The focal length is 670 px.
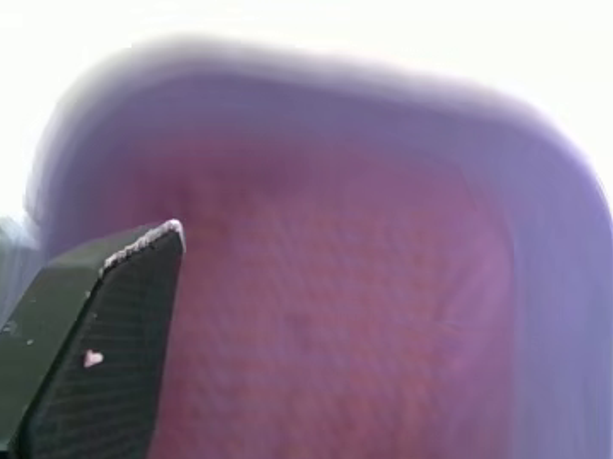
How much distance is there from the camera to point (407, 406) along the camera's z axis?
234mm

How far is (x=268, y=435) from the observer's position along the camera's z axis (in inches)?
9.05

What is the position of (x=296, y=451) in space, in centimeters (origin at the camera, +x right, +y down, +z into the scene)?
(-0.3, 7.4, 23.0)

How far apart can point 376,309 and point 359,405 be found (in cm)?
3.3

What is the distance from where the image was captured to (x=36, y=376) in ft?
0.205

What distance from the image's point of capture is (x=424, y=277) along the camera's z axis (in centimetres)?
24.2

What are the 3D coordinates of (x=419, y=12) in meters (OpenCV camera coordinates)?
(0.048, -0.093, 0.278)

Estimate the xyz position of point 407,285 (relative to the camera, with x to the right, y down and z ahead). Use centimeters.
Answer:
(3.6, 2.0, 24.2)

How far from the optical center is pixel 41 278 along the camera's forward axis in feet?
0.243

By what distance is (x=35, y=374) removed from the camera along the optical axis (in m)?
0.063

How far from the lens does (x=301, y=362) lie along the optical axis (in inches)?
9.28

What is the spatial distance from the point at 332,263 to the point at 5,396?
0.184 m

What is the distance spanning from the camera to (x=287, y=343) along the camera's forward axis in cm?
23.6

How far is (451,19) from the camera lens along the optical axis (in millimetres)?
279
